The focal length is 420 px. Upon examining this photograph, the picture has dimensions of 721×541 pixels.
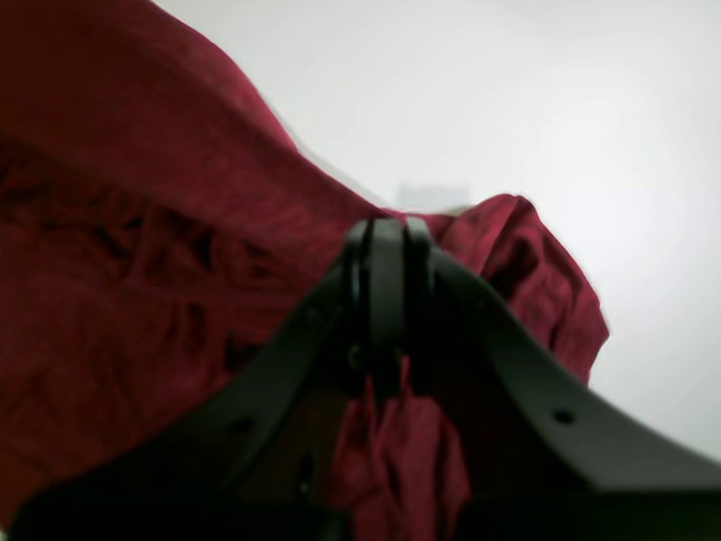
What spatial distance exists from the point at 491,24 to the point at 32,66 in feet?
0.703

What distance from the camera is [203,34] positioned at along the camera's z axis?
0.673 feet

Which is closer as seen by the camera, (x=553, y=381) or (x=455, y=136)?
(x=553, y=381)

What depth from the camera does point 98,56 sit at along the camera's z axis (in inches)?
7.27

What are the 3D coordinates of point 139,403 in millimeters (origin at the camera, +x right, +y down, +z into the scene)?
(-93, 57, 187)

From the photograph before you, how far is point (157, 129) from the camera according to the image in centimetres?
18.8

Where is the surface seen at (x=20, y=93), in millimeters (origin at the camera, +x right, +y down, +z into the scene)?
(-139, -73, 183)

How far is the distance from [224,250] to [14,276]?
0.086 meters

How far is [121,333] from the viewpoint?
0.188 metres

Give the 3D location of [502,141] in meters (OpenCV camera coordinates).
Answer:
(0.076, -0.069, 0.217)

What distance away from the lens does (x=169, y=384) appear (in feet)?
0.615

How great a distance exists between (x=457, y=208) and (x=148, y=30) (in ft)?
0.534

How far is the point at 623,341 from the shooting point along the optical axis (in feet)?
0.722

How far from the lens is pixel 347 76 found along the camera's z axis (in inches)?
8.29

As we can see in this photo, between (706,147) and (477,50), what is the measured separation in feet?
0.494

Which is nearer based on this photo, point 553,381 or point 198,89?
point 553,381

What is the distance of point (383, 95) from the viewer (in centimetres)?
21.2

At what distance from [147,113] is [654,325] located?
0.277 m

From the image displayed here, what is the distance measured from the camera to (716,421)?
223mm

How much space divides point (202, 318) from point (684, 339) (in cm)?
25.7
